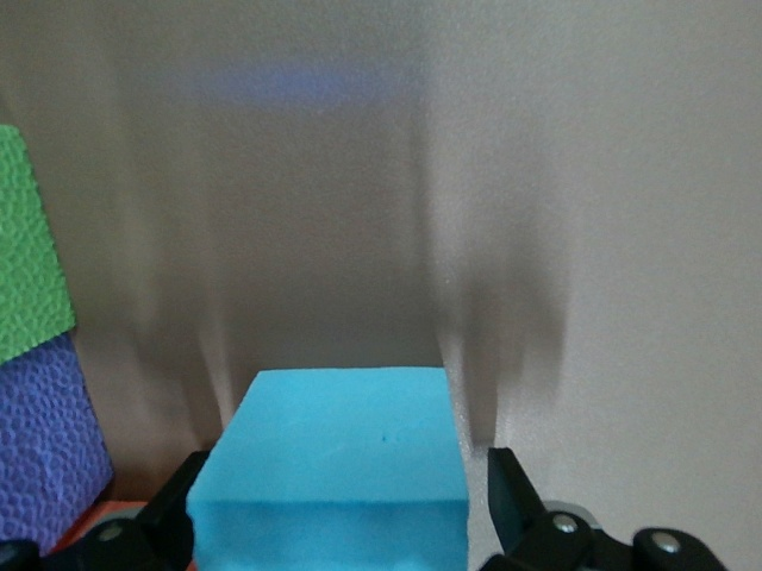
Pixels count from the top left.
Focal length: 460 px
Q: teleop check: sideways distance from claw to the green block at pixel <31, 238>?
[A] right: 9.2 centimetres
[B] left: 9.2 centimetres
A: B
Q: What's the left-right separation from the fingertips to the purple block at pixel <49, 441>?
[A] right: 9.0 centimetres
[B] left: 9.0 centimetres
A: B
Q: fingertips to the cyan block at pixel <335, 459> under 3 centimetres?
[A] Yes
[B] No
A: B
